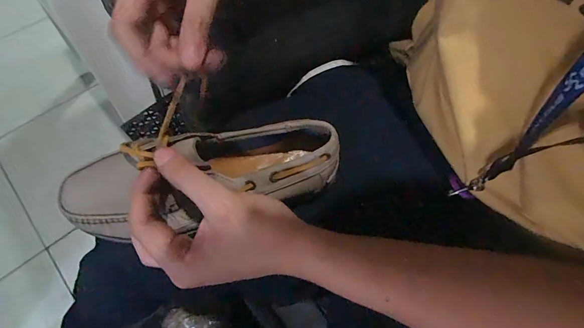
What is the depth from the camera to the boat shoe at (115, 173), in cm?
27.6
